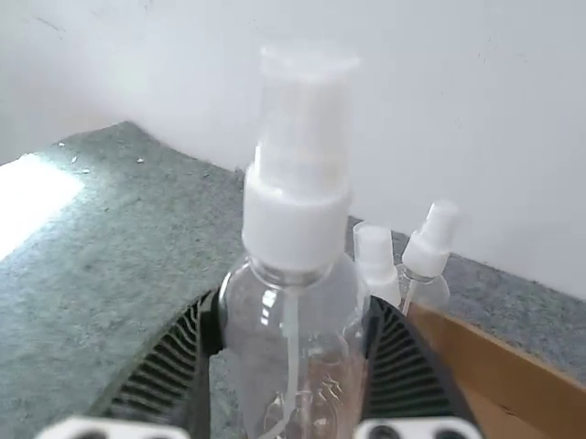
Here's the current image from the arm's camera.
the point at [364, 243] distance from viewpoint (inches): 9.6
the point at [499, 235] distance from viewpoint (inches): 19.3
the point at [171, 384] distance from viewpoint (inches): 3.5
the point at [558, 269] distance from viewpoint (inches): 18.4
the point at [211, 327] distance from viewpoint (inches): 4.6
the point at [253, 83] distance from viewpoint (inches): 23.1
